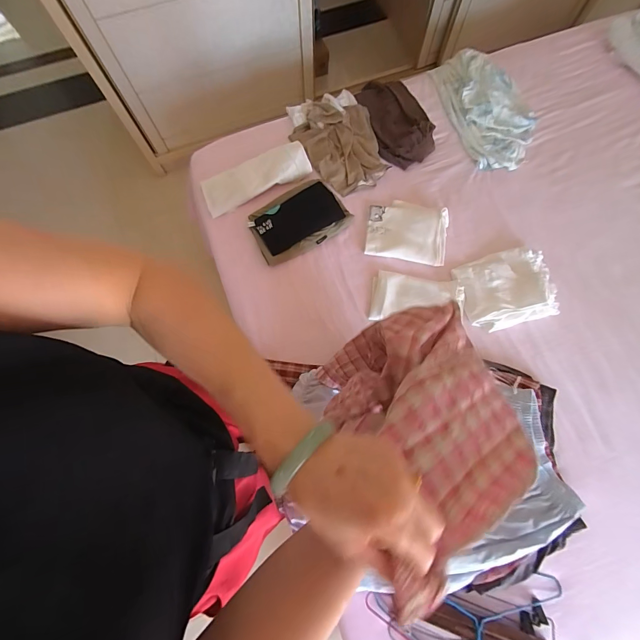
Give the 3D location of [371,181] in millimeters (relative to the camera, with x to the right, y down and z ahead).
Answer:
(164, -438, 1056)

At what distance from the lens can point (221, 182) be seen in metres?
1.037

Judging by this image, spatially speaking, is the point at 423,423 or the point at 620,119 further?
the point at 620,119

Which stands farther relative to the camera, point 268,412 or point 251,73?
point 251,73

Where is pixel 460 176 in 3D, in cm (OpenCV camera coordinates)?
(45.6, -46.4, 107.9)

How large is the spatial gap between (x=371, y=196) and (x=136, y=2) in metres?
0.970

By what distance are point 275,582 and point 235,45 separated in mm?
1622

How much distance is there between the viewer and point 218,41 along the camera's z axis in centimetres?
123.0

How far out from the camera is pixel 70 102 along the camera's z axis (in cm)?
180.8

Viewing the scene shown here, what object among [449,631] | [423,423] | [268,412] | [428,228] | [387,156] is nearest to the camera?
[268,412]

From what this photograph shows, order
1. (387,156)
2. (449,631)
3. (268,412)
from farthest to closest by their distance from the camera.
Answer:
(387,156) → (449,631) → (268,412)

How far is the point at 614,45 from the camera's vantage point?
3.946 feet

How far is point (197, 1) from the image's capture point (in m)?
1.123

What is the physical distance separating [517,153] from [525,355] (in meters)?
0.668

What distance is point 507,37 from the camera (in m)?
1.657

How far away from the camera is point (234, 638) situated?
0.853 feet

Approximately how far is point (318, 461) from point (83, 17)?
1.495m

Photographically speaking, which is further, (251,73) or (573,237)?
(251,73)

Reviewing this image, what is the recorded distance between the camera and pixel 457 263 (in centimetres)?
98.0

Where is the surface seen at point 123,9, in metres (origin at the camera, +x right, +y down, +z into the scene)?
(-0.623, -0.985, 1.057)

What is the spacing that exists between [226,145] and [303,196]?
364 millimetres

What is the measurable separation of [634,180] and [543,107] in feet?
1.272

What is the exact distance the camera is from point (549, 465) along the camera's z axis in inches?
30.86
